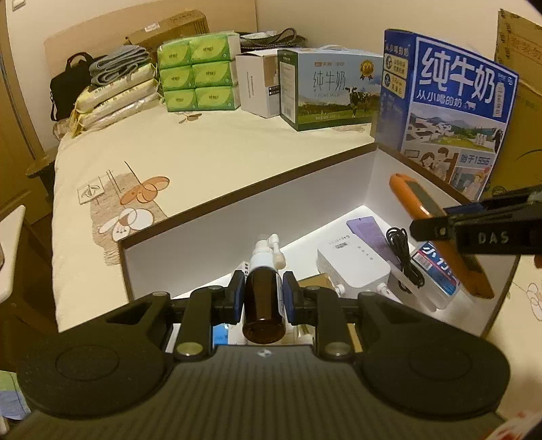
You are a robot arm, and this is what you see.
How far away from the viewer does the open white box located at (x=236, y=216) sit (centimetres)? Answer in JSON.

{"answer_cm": 25.9}

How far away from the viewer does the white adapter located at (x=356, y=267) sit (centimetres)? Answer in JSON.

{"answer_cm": 25.6}

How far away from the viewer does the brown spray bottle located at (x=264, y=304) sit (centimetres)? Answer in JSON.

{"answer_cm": 12.2}

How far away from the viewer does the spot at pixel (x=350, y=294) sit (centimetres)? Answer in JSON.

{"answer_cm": 24.0}

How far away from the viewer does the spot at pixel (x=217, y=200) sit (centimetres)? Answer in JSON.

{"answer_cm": 24.0}

